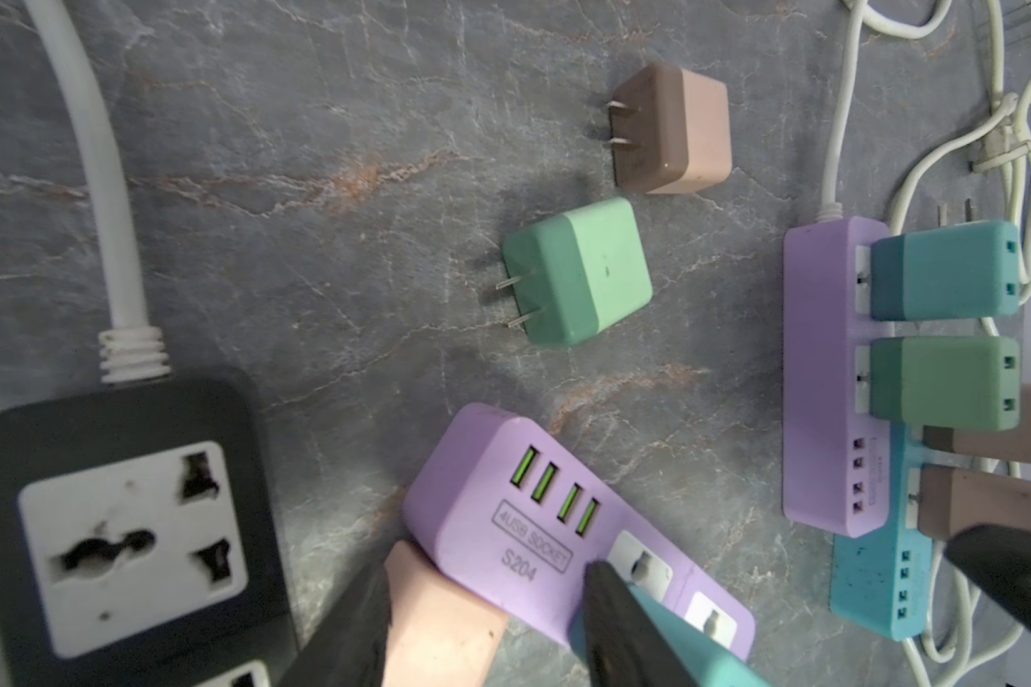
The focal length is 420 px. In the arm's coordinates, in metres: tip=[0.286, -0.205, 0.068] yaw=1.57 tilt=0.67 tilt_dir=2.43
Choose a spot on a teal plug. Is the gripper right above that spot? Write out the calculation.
Teal plug: at (943, 274)
Going straight down, the gripper lands at: (425, 541)
Gap right in the image ≈ 0.248 m
Gap up in the image ≈ 0.086 m
Image right, in the arm's axes = (cos(yaw), sin(yaw)) = (cos(1.57), sin(1.57)) = (0.001, 1.000)
Image up, in the arm's axes = (-sin(yaw), cos(yaw)) = (-1.000, 0.001)
Move = gap right × image right + gap up × image up = 0.248 × (0.001, 1.000) + 0.086 × (-1.000, 0.001) = (-0.086, 0.248) m
Goal = tip + move = (0.286, -0.205) + (-0.086, 0.248) = (0.200, 0.043) m
Distance to move = √((-0.086)² + 0.248²) = 0.262 m
Lined up (within 0.02 m)? 0.262 ≥ 0.02, so no
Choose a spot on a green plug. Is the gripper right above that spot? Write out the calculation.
Green plug: at (577, 258)
Going straight down, the gripper lands at: (425, 541)
Gap right in the image ≈ 0.053 m
Gap up in the image ≈ 0.081 m
Image right, in the arm's axes = (cos(yaw), sin(yaw)) = (cos(1.57), sin(1.57)) = (0.001, 1.000)
Image up, in the arm's axes = (-sin(yaw), cos(yaw)) = (-1.000, 0.001)
Move = gap right × image right + gap up × image up = 0.053 × (0.001, 1.000) + 0.081 × (-1.000, 0.001) = (-0.081, 0.053) m
Goal = tip + move = (0.286, -0.205) + (-0.081, 0.053) = (0.205, -0.152) m
Distance to move = √((-0.081)² + 0.053²) = 0.097 m
Lined up (within 0.02 m)? 0.097 ≥ 0.02, so no
